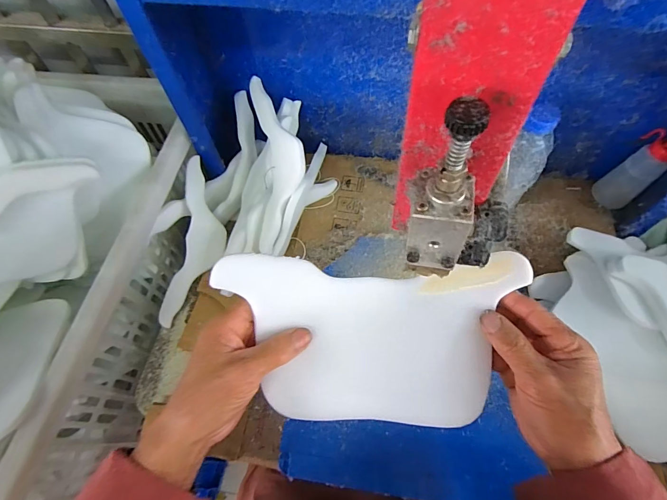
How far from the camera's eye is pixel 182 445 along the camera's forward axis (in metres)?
0.259

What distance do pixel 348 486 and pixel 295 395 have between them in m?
0.190

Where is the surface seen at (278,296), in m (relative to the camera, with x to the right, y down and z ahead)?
(-0.045, 0.039, 0.301)

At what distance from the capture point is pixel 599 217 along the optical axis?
1.797ft

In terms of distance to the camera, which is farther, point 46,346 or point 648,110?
point 648,110

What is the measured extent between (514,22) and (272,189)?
0.414 metres

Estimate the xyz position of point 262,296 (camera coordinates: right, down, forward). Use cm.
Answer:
(-5.8, 3.8, 29.7)

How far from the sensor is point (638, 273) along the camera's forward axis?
1.449 ft

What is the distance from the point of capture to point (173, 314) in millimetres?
527

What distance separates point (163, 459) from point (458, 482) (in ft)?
1.063

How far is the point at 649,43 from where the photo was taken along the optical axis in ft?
1.340

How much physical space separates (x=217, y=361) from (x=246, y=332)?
33mm

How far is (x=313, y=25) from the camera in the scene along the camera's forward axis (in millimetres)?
461

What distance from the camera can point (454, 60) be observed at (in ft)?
0.525

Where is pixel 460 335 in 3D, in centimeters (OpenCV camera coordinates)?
(10.7, 7.2, 30.6)

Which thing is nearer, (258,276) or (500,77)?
(500,77)

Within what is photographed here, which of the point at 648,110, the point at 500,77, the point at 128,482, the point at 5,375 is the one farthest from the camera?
the point at 648,110

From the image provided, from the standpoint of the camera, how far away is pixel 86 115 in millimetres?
464

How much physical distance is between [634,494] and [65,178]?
22.42 inches

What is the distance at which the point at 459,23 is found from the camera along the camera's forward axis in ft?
0.481

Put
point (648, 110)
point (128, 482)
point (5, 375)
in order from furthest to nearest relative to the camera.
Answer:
point (648, 110)
point (5, 375)
point (128, 482)

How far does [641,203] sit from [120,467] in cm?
68.6

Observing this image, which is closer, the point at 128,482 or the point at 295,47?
the point at 128,482
